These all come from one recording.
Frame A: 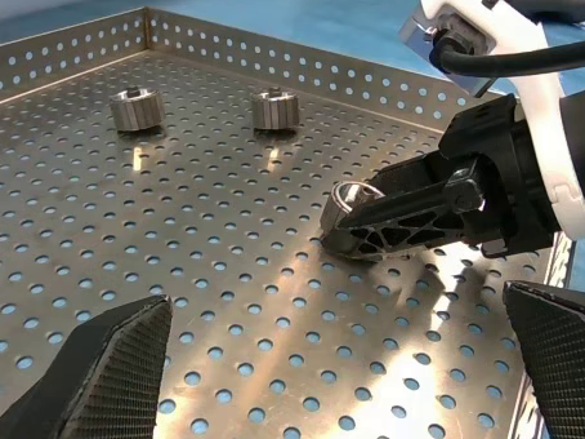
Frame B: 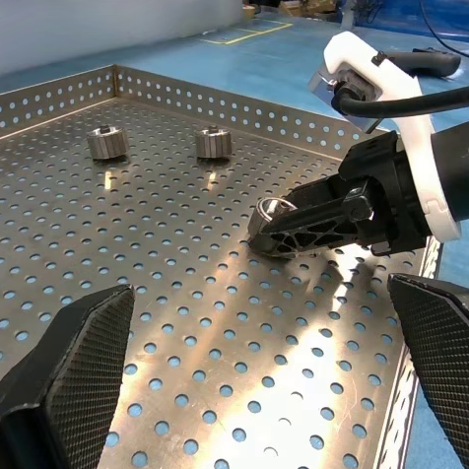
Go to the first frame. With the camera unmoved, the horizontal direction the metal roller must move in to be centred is right.
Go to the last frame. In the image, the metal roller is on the left.
